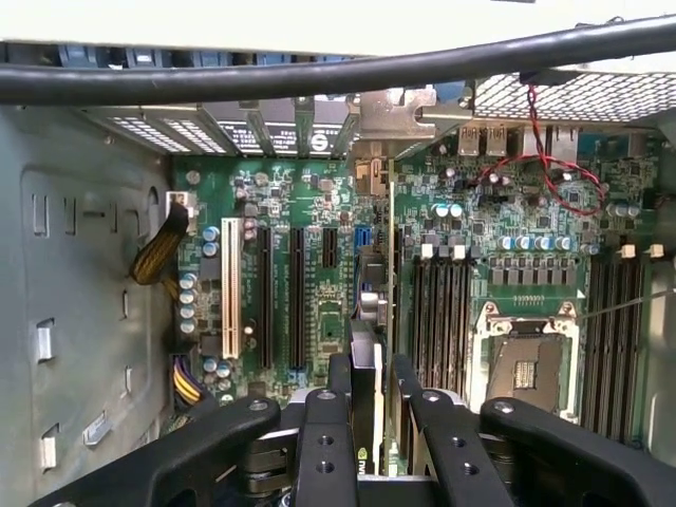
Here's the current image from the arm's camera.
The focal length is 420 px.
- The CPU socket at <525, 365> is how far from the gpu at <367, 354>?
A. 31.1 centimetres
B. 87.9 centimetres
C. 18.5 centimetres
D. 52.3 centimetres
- C. 18.5 centimetres
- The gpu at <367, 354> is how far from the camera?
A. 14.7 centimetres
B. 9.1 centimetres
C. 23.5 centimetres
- A. 14.7 centimetres
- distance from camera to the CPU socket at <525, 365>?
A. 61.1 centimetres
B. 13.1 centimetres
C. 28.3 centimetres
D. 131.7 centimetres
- C. 28.3 centimetres
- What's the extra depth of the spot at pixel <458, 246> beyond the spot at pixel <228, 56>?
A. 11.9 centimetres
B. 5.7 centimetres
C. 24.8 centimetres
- A. 11.9 centimetres
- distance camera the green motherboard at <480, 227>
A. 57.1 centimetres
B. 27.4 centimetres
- B. 27.4 centimetres
